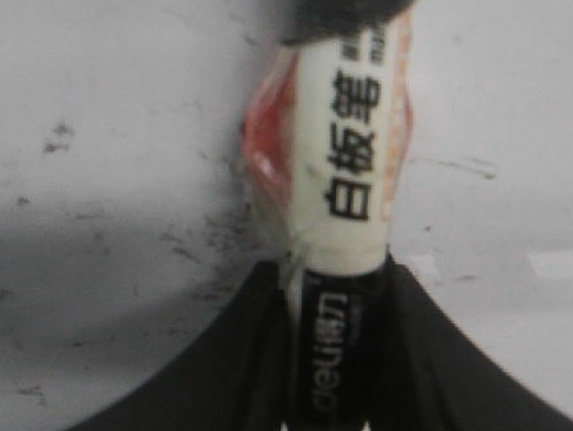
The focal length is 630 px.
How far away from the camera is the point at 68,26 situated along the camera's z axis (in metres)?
0.11

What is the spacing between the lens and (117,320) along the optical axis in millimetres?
141

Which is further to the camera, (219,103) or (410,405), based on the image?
(219,103)

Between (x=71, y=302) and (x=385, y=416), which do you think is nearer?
(x=385, y=416)

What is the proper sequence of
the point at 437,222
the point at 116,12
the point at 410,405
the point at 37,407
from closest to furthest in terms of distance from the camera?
1. the point at 410,405
2. the point at 116,12
3. the point at 437,222
4. the point at 37,407

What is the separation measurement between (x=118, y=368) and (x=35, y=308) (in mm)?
23

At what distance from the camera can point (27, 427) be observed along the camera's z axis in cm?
16.0

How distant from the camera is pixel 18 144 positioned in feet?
0.39

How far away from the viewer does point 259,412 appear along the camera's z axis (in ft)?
0.28

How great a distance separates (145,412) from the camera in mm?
75

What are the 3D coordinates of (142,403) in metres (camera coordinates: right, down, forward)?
(-0.017, 0.022, 0.077)

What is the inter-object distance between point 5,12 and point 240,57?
0.04 m

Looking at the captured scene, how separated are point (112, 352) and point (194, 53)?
0.07 m

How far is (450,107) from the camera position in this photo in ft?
0.36

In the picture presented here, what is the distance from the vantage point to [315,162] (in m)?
0.09

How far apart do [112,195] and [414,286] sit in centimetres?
6.0

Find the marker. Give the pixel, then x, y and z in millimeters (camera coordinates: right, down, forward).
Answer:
(346, 246), at (9, 5, 98)

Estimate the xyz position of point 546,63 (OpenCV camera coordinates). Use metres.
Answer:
(0.046, -0.027, 0.106)
